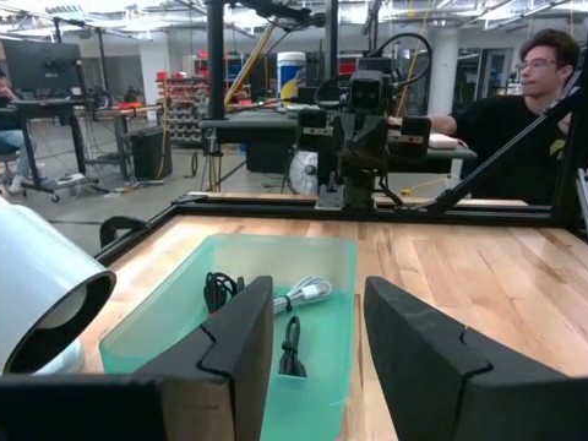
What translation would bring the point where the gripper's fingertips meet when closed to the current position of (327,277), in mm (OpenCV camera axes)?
(29, 41, 316)

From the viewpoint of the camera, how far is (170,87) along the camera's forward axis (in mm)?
3518

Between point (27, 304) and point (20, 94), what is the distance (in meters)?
3.643

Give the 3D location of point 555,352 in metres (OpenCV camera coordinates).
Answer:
(0.210, 0.106, 0.319)

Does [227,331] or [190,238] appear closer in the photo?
[227,331]

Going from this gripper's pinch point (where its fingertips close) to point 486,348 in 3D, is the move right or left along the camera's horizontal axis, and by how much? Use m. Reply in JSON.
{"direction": "right", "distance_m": 0.025}

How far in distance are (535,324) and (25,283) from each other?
15.58 inches

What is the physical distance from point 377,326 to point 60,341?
25.3 cm

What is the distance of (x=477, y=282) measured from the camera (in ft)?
1.343

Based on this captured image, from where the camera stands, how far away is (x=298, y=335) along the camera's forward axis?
0.338m

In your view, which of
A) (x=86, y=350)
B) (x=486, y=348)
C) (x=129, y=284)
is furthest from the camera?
(x=129, y=284)

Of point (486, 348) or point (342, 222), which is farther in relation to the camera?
point (342, 222)

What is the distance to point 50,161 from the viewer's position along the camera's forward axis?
356.1 cm

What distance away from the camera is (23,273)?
233 millimetres

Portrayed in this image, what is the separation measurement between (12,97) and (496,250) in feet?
12.064

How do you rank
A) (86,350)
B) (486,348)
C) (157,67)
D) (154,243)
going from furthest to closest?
(157,67), (154,243), (86,350), (486,348)

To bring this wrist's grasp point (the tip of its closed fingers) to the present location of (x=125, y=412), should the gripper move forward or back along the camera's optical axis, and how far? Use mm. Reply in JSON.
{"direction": "back", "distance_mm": 75}

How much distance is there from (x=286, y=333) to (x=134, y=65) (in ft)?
13.338

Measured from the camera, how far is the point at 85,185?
3167 mm

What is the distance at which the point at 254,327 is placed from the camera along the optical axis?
2.93 inches

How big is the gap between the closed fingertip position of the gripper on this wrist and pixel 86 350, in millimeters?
307

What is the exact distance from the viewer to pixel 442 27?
3.357m

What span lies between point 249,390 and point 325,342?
0.899 ft

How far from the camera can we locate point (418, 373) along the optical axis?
0.242 feet

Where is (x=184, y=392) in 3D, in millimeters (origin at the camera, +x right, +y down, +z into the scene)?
(-11, 17, 38)

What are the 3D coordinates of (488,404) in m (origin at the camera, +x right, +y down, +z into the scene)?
(0.026, 0.025, 0.053)

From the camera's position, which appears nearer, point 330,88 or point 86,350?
point 86,350
